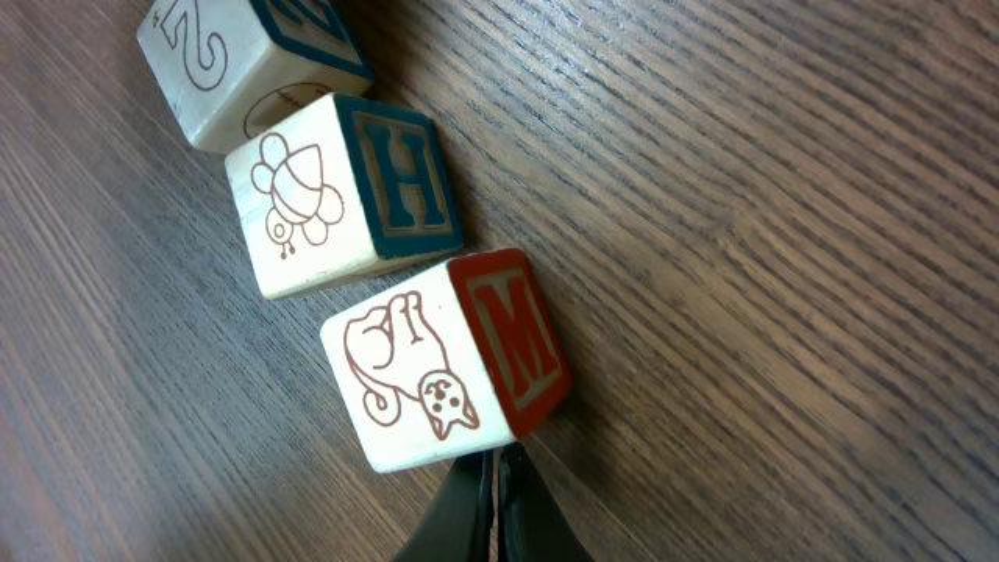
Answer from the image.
### In the image, does the bee cube located at [337, 178] appear up or down from the animal cube located at [442, 350]?
A) up B) down
A

### Please say whether the animal cube located at [442, 350] is narrow enough for gripper fingers that open to 2 centimeters.
A) No B) Yes
A

### In which horizontal direction must the bee cube located at [337, 178] be translated to be centred in the frame?
A) right B) left
A

### Is the bee cube located at [337, 178] narrower than a width of 7.3 centimeters?
A) Yes B) No
A

